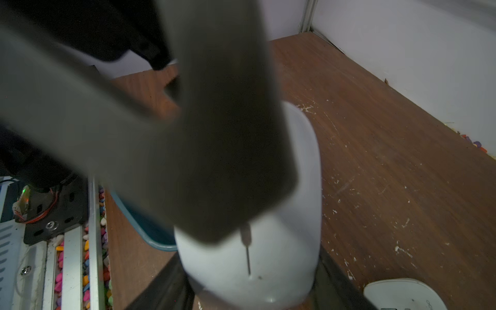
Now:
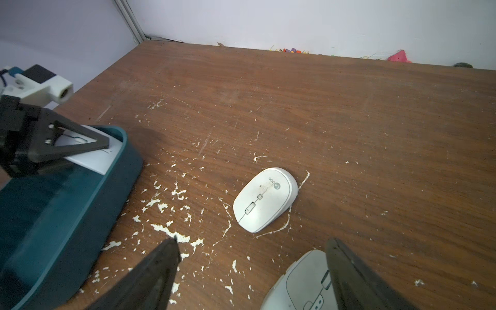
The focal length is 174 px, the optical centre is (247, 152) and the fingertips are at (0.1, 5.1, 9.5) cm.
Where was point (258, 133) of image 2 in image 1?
[408, 220]
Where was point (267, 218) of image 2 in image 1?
out of view
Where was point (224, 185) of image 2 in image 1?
[354, 250]
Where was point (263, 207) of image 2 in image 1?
out of view
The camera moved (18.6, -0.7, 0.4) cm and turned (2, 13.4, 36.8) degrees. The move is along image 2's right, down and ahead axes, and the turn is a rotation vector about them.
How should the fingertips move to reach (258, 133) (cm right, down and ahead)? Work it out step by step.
Same point in image 1: (408, 220)
Lens distortion: small
Without the rotation = (408, 220) rotated by (-2, -13.4, -36.8) degrees = (355, 133)
Shift in x = 355 − 258 = 97 px
Pixels from centre = 355 − 247 = 108 px
Depth = (focal length × move right − pixels from centre × move ahead) / shift = (174 × 18.6 − 108 × 0.4) / 97 = (3236.4 − 43.2) / 97 = 3193.2 / 97 = 32.9 cm
Right of the camera ≈ 2.0 cm
Down from the camera ≈ -3.4 cm
Offset = (right, down, depth) − fingertips = (2.0, -3.4, 32.9) − (0.1, 5.1, 9.5) = (1.9, -8.5, 23.4) cm
If I closed now, would that point be between the fingertips? no
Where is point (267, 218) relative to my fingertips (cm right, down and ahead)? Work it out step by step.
Same point in image 1: out of view, so can't triangulate
Depth by eye ≈ 22.2 cm
Right of the camera ≈ 2.5 cm
Down from the camera ≈ 7.9 cm
Offset = (right, down, depth) − fingertips = (2.5, 7.9, 22.2) − (0.1, 5.1, 9.5) = (2.4, 2.8, 12.7) cm
If I closed now, would that point be between the fingertips? no
